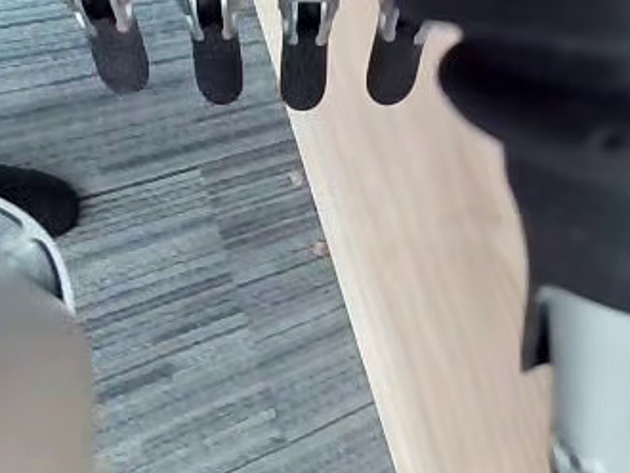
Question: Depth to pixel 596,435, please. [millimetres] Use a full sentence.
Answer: The distance from the camera to pixel 596,435 is 65 mm.

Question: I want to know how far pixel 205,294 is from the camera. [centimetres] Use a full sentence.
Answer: Seen from the camera, pixel 205,294 lies at a depth of 62.2 cm.

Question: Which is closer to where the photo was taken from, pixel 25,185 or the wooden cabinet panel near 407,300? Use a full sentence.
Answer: Checking pixel 25,185 against the wooden cabinet panel near 407,300, the one with less depth is pixel 25,185.

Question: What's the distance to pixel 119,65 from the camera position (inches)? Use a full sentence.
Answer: The distance from the camera to pixel 119,65 is 5.7 in.

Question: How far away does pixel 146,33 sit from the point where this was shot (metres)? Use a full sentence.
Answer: Pixel 146,33 sits 0.603 m from the camera.

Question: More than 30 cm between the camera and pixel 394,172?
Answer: yes

